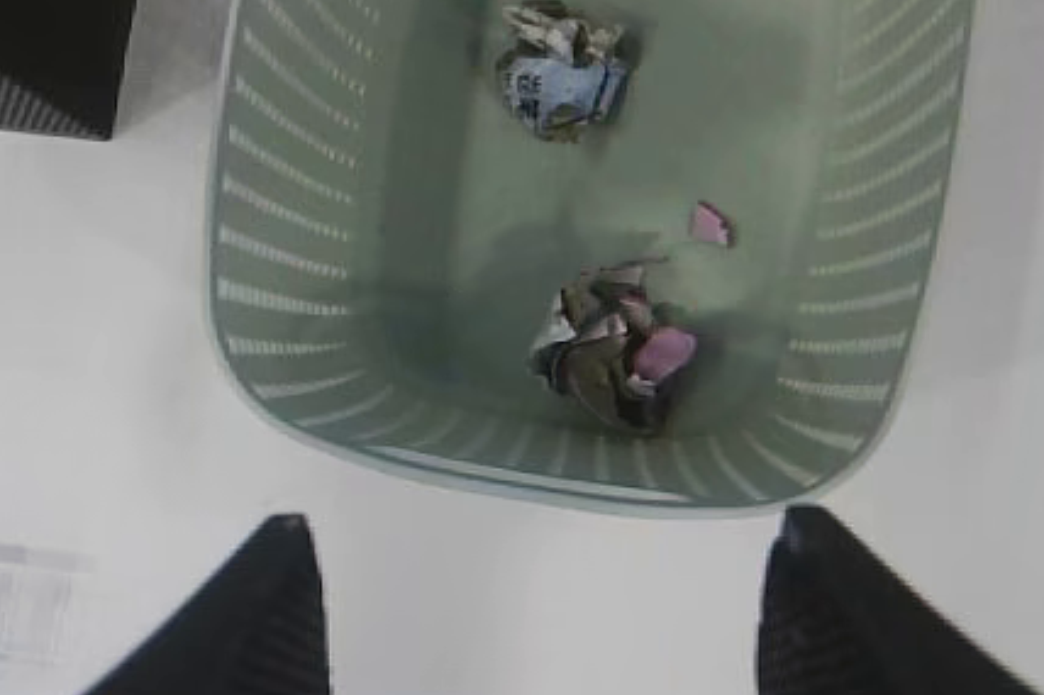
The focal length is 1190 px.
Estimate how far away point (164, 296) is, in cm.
34.5
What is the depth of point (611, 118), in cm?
34.5
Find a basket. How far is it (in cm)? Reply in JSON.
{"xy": [264, 147], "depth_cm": 28.2}
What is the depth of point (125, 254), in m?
0.347
